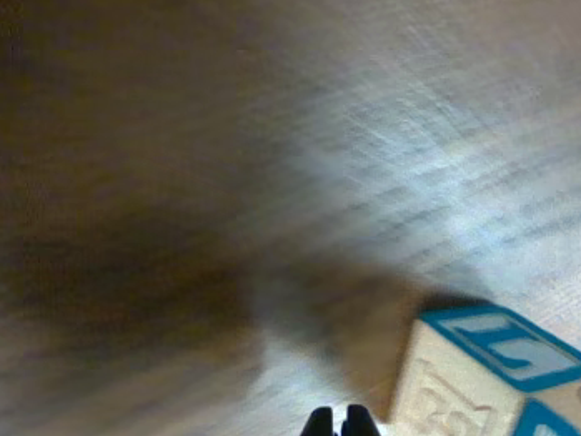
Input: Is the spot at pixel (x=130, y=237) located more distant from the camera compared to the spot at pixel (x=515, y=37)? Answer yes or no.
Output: No
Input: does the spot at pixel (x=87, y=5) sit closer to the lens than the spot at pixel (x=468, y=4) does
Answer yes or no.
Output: Yes
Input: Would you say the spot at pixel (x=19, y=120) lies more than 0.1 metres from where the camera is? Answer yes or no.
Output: No
